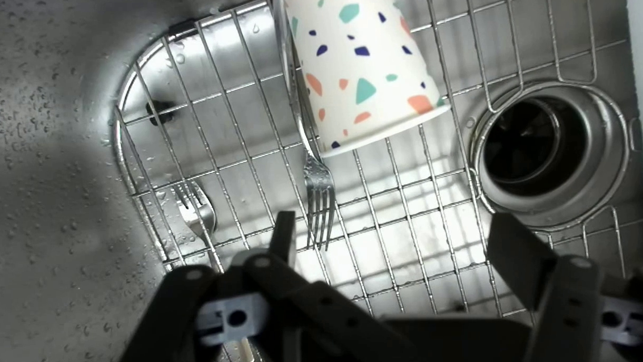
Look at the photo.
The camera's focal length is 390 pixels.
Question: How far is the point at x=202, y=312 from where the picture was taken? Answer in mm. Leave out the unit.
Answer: 99

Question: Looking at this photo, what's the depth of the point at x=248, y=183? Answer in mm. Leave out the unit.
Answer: 325

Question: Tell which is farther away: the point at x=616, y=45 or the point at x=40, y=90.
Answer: point at x=616, y=45

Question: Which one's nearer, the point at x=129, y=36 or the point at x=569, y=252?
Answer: point at x=129, y=36

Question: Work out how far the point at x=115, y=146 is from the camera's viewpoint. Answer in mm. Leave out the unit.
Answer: 299

